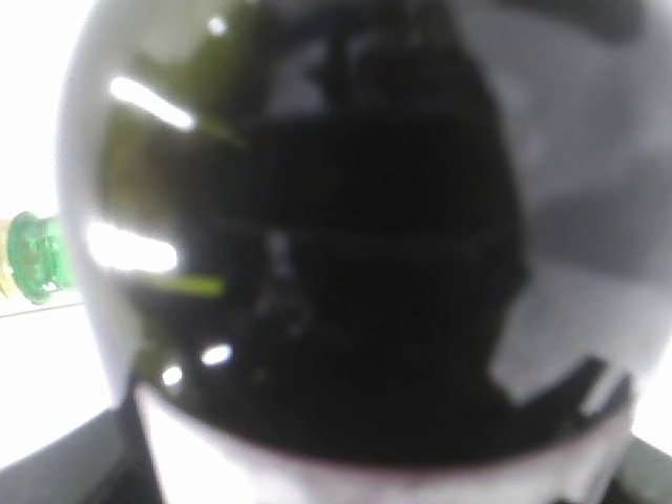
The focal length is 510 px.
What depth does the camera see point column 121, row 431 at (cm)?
7.9

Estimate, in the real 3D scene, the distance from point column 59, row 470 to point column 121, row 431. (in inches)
0.5

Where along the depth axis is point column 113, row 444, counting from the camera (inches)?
3.0

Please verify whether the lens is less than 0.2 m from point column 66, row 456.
Yes.

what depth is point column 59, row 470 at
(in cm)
6.8

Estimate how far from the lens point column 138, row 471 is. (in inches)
2.8

